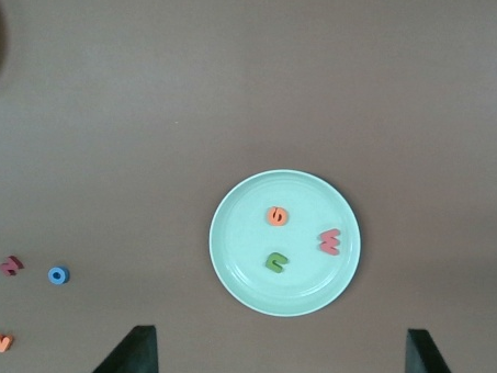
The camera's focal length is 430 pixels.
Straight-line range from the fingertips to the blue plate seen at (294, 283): 0.428 m.
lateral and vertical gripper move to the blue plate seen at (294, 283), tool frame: 0.011 m to the left and 0.125 m down.
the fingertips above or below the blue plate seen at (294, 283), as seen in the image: Below.
